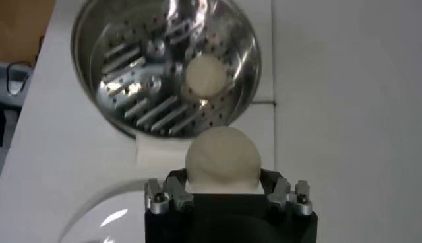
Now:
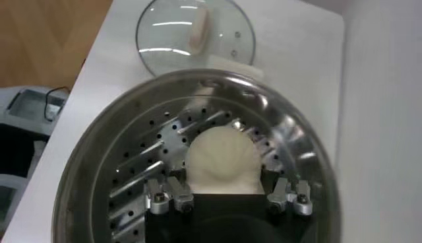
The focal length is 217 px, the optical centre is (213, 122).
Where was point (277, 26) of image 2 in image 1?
out of view
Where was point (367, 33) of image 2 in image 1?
out of view
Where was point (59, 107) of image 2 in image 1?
[22, 83]
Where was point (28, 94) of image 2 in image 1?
out of view
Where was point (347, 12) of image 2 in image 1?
out of view
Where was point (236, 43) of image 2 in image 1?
out of view
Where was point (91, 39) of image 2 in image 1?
[44, 18]
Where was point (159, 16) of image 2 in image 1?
out of view
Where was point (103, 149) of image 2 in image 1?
[91, 44]
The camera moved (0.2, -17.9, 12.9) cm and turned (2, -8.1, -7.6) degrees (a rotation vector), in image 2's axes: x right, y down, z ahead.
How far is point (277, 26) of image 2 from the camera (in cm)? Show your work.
Same point in image 1: out of view, so can't triangulate
Depth by eye ≈ 55.8 cm
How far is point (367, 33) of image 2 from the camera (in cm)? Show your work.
Same point in image 1: out of view, so can't triangulate
Depth by eye ≈ 49.4 cm
